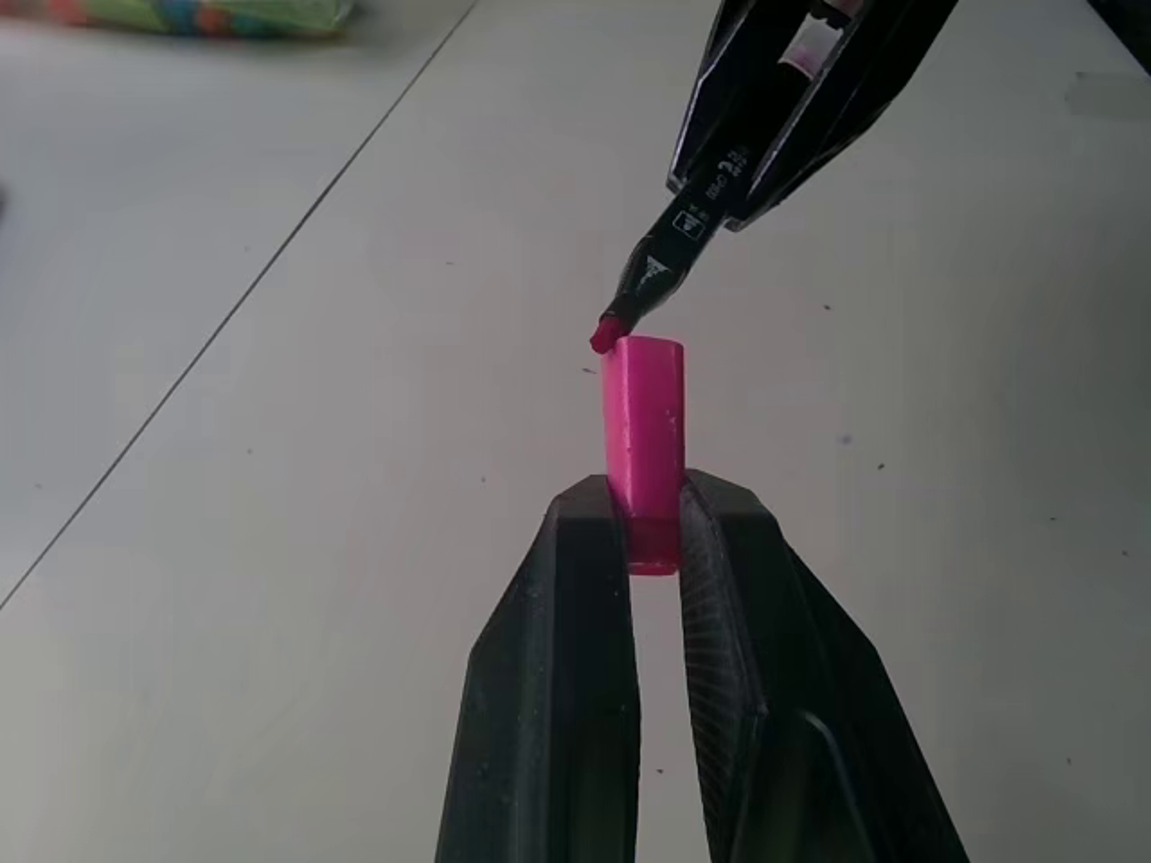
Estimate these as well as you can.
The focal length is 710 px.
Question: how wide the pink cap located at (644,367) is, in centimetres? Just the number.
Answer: 1.1

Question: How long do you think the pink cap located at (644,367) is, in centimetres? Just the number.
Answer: 3.4

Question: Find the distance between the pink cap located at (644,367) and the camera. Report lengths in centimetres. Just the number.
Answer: 10.2

